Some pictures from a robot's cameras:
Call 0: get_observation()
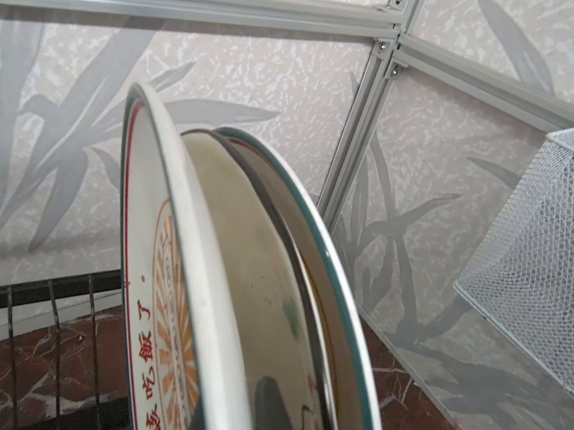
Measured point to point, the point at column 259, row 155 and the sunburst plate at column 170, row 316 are 3 inches apart.
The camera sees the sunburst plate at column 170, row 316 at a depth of 7 inches.
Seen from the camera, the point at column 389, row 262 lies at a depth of 26 inches.
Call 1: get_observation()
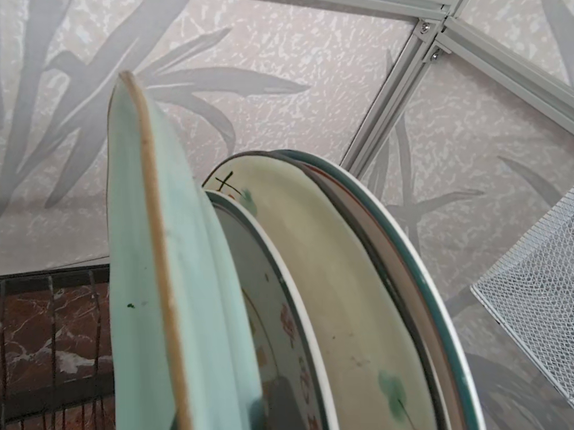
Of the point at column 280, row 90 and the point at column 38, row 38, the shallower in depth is the point at column 38, row 38.
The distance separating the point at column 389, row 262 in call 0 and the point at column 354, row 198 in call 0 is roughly 5 inches.
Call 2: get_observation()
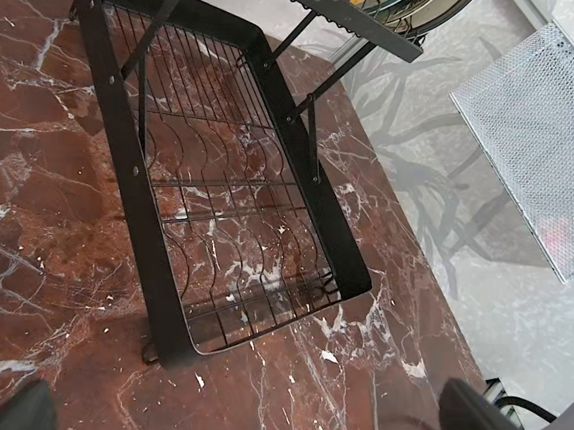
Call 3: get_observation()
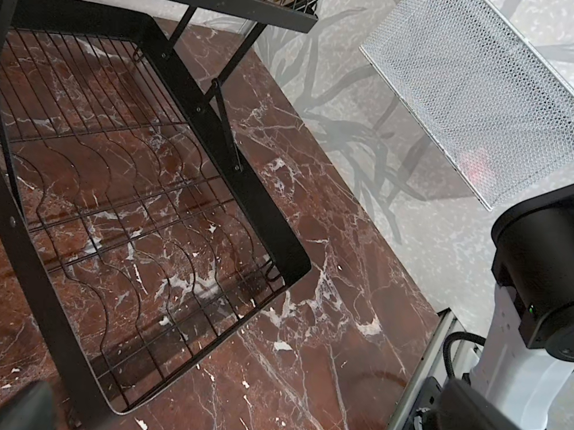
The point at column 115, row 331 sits 14 inches from the camera.
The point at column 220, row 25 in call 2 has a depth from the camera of 22 inches.
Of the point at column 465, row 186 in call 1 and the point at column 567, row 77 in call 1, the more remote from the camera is the point at column 465, row 186 in call 1.
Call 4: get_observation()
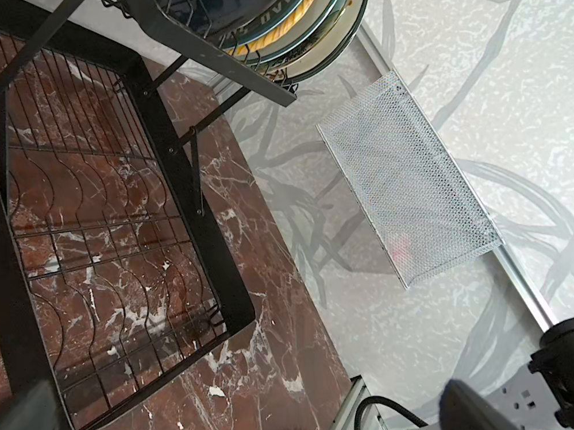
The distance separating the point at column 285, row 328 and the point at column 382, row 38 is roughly 24 inches.
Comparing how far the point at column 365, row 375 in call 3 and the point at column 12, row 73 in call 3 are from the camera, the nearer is the point at column 12, row 73 in call 3.
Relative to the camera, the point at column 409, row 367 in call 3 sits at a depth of 25 inches.
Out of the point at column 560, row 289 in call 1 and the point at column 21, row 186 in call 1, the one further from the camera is the point at column 560, row 289 in call 1.
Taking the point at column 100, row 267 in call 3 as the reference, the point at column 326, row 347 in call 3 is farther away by 7 inches.
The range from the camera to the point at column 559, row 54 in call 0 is 17 inches.
